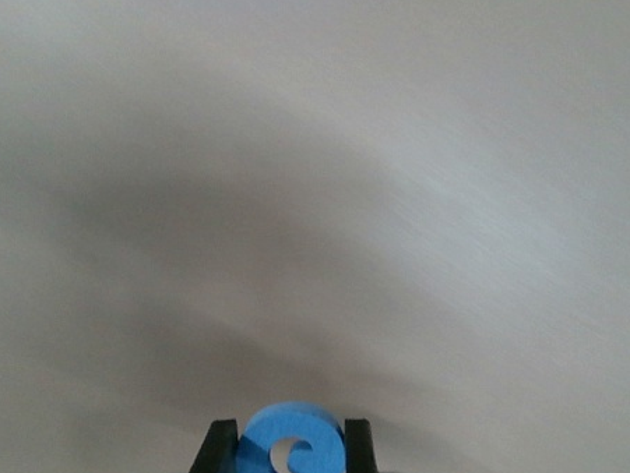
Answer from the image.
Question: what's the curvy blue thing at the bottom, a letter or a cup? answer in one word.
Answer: letter

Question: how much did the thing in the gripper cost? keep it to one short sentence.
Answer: i can't tell its price from the photo.

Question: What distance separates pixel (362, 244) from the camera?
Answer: ~0.173 m.

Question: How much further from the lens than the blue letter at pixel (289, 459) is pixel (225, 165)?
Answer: ~0.024 m.

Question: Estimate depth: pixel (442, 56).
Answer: ~0.168 m.

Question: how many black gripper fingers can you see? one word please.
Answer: two

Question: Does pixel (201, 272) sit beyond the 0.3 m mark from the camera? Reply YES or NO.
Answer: NO.

